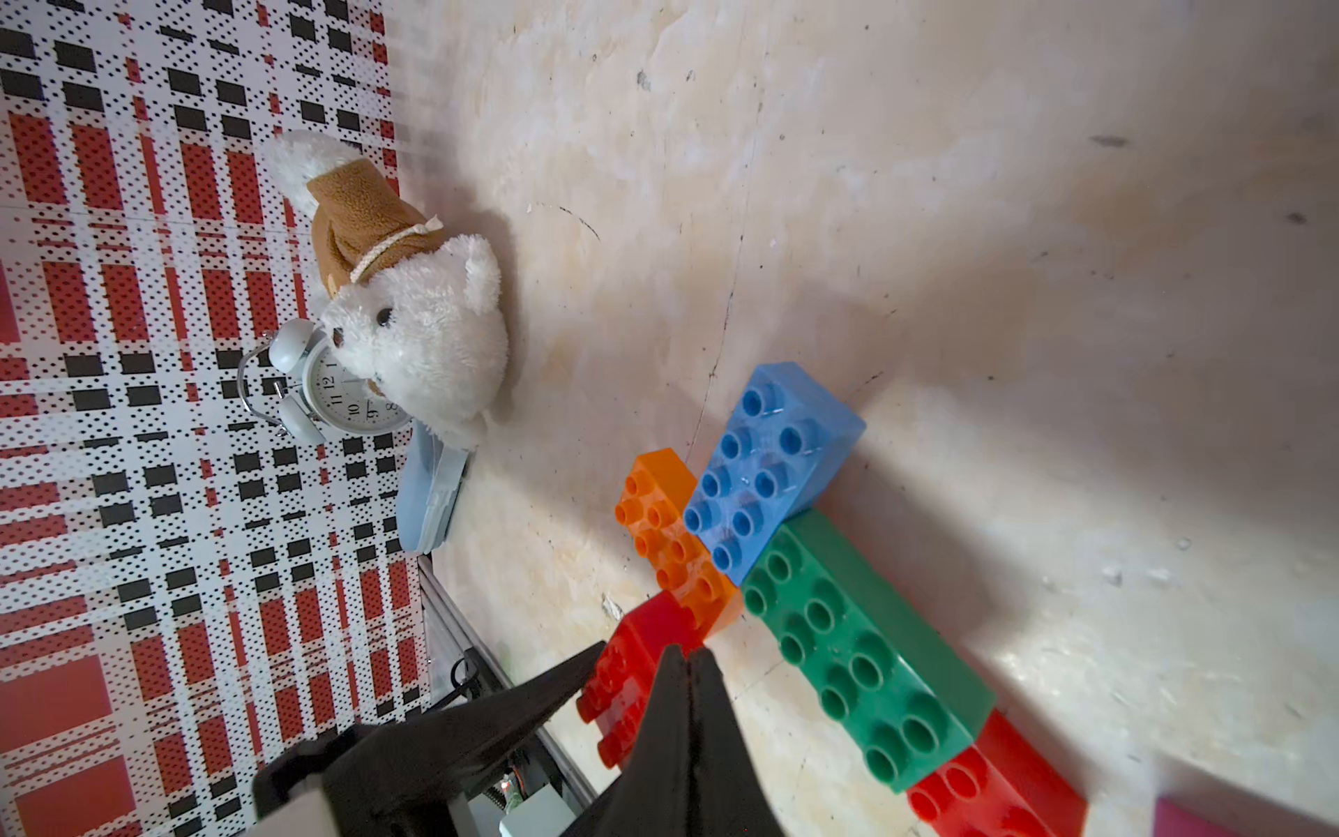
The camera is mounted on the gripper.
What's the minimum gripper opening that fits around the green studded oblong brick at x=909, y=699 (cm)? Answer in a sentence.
For the green studded oblong brick at x=909, y=699, the width is 3.4 centimeters.
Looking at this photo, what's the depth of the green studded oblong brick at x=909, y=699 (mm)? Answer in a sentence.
The depth of the green studded oblong brick at x=909, y=699 is 118 millimeters.
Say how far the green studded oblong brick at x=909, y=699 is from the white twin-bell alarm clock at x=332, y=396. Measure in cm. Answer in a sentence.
The actual distance between the green studded oblong brick at x=909, y=699 and the white twin-bell alarm clock at x=332, y=396 is close to 52.2 centimeters.
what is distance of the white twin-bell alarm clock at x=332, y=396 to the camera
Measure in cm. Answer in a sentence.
The range from the camera to the white twin-bell alarm clock at x=332, y=396 is 45.5 centimeters.
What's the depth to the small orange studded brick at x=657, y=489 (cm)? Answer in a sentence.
Along the camera's viewing axis, the small orange studded brick at x=657, y=489 is 18.1 centimeters out.
